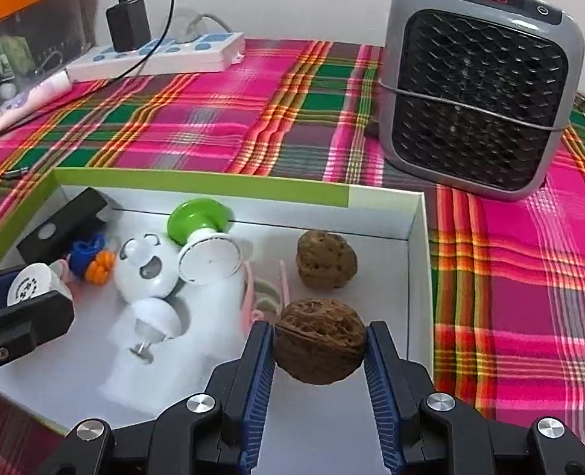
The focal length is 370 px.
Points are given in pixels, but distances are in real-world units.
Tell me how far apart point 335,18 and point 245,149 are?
33.6 cm

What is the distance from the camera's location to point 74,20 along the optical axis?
48.7cm

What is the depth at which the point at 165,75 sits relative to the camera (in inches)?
15.37

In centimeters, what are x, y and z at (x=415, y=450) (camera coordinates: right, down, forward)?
(2.6, 4.6, 6.7)

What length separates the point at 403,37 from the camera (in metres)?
0.18

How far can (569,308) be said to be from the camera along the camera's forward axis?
0.16m

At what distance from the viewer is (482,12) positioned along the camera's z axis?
14.5 centimetres

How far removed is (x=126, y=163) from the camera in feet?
0.88

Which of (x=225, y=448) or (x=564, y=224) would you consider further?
(x=564, y=224)

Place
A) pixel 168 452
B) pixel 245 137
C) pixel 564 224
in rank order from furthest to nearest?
pixel 245 137
pixel 564 224
pixel 168 452

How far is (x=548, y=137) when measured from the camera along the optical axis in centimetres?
16.8

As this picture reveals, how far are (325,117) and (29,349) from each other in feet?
0.88

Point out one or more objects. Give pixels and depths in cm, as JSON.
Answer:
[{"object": "white power strip", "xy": [155, 58], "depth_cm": 38.4}, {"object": "small grey heater", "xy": [481, 88], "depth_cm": 17.1}]

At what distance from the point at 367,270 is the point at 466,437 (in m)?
0.13

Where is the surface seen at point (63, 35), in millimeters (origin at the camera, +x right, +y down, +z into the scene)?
(-400, -345, 478)

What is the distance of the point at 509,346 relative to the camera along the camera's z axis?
0.15 meters

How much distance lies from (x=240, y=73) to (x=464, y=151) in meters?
0.27

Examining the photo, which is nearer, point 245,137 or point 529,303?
point 529,303
